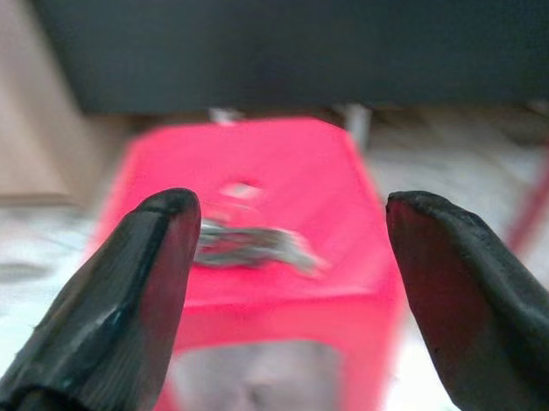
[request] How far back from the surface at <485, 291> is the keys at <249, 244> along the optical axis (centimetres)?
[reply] Approximately 23.0 centimeters
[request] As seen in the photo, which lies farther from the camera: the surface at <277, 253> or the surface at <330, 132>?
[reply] The surface at <330, 132>
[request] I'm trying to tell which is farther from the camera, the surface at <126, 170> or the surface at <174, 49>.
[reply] The surface at <174, 49>
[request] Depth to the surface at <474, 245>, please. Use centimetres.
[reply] Approximately 6.6 centimeters
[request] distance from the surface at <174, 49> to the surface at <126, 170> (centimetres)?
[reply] Approximately 53.1 centimeters
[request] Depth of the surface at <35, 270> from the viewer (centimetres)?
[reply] Approximately 82.6 centimeters
